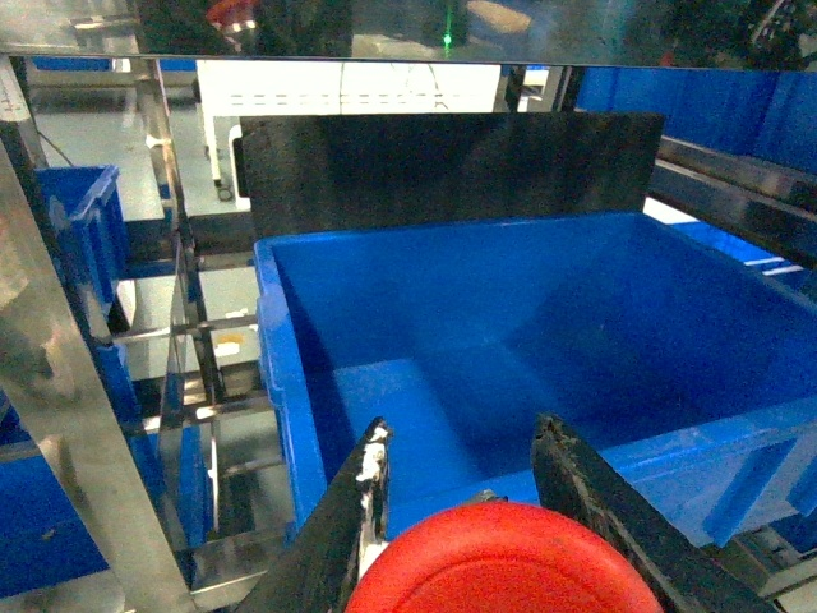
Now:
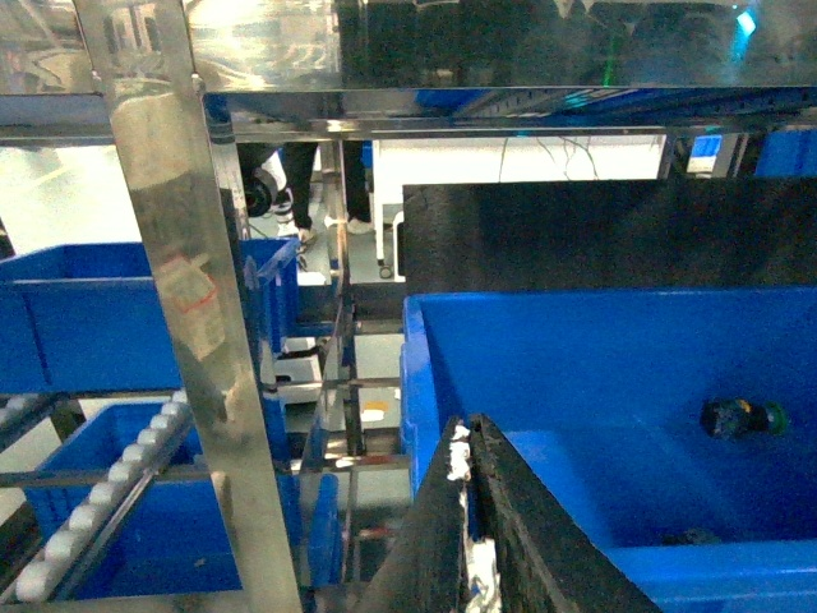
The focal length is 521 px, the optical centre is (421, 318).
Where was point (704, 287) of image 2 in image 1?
[538, 216]
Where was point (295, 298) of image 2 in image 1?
[122, 236]
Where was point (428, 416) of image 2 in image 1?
[294, 377]
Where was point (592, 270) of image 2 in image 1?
[441, 204]
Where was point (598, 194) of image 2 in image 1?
[441, 129]
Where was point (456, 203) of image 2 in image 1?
[301, 139]
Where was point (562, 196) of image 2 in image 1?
[409, 130]
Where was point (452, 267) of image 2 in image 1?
[302, 207]
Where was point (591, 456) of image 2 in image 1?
[447, 378]
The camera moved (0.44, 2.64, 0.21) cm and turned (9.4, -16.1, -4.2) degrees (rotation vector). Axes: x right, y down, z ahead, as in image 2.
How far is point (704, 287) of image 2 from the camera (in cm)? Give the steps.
Same point in image 1: (538, 216)
Lens distortion: small
With the camera's turn undone = (538, 216) rotated by (-9.4, 16.1, 4.2) degrees = (708, 312)
Disparity in y = 312 - 287 = 25 px
Pixels from centre = 312 - 318 = -6 px
Depth = (focal length × move down - pixels from centre × move ahead) / disparity = (521 × 2.64 - (-6) × 0.21) / 25 = (1375.44 - (-1.26)) / 25 = 1376.7 / 25 = 55.1 cm
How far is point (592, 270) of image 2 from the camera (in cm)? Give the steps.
Same point in image 1: (441, 204)
Lens distortion: small
With the camera's turn undone = (441, 204) rotated by (-9.4, 16.1, 4.2) degrees = (597, 295)
Disparity in y = 295 - 270 = 25 px
Pixels from centre = 295 - 318 = -23 px
Depth = (focal length × move down - pixels from centre × move ahead) / disparity = (521 × 2.64 - (-23) × 0.21) / 25 = (1375.44 - (-4.83)) / 25 = 1380.27 / 25 = 55.2 cm
